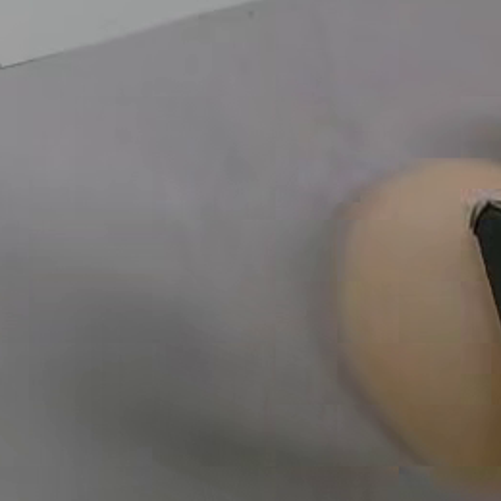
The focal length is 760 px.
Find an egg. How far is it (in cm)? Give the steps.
Location: (424, 343)
Endpoints: (438, 471), (454, 161)
Size in the image = √((454 − 438)² + (471 − 161)²) = 310 px
Actual size ≈ 4.8 cm
Distance from the camera = focal length × actual size / size in the image = 760 × 4.8 / 310 = 11.8 cm
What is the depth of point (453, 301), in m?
0.107
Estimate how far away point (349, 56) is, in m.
0.160
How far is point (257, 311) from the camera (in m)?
0.133
